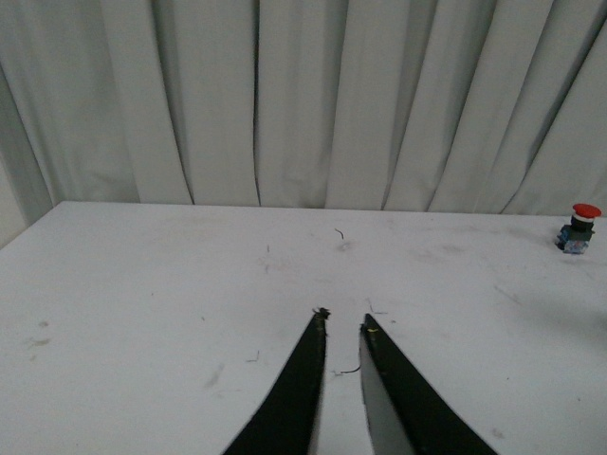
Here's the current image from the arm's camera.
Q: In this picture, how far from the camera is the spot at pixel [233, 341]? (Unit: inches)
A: It's about 16.6 in away.
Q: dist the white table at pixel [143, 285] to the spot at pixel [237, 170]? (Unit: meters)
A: Straight line: 0.250 m.
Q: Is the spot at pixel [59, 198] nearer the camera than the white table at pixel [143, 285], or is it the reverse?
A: The white table at pixel [143, 285], I think.
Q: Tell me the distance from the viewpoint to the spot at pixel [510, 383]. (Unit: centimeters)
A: It's roughly 38.8 cm from the lens.
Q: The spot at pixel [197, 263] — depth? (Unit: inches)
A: Somewhere near 21.5 in.
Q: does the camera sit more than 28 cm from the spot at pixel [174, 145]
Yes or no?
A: yes
